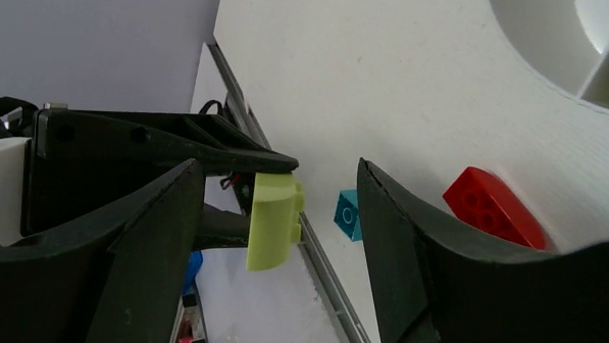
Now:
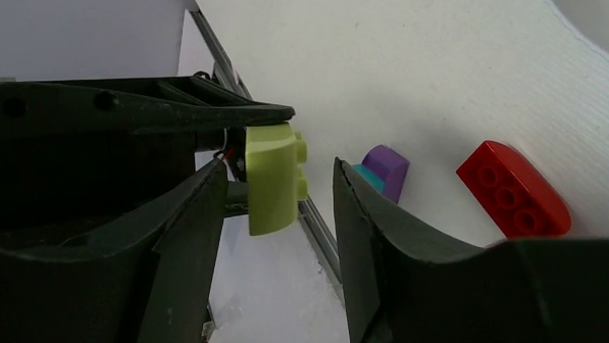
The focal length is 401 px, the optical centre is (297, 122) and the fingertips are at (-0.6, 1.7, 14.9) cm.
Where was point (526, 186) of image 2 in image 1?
[505, 210]
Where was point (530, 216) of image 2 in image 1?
[508, 238]
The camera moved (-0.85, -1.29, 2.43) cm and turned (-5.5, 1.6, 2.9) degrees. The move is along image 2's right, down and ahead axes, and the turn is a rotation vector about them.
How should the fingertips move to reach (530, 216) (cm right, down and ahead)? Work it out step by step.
Same point in image 1: (508, 238)
Lens distortion: small
Without the rotation = (508, 238) rotated by (5.5, -1.6, -2.9) degrees = (494, 186)
Shift in x = 494 − 530 = -36 px
Pixels from centre = 494 − 297 = 197 px
Depth = (focal length × move right − pixels from centre × move ahead) / shift = (401 × (-0.85) − 197 × 2.43) / (-36) = (-340.85 − 478.71) / (-36) = -819.56 / (-36) = 22.8 cm
Right of the camera ≈ 13.5 cm
Down from the camera ≈ 5.4 cm
From the fingertips = (right, down, depth) − fingertips = (13.5, 5.4, 22.8) − (-0.6, 1.7, 14.9) = (14.1, 3.7, 7.9) cm
Is that point where the fingertips would close? no
